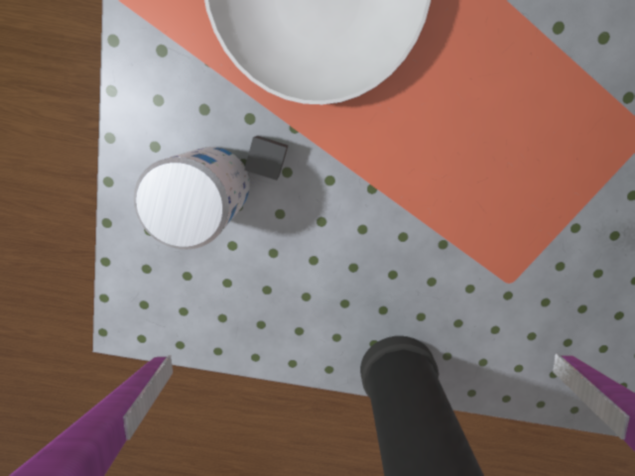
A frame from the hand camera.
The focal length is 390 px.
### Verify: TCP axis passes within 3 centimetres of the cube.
no

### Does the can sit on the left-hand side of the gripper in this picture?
yes

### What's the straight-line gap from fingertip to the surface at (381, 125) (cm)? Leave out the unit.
33.0

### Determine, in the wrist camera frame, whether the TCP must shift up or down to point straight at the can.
up

